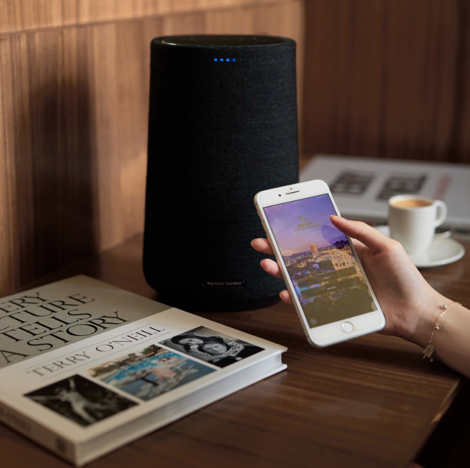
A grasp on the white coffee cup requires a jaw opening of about 67 mm.
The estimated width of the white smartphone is 74 mm.
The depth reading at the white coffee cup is 1151 mm.
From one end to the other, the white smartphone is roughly 162 mm.
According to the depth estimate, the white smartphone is 914 mm from the camera.
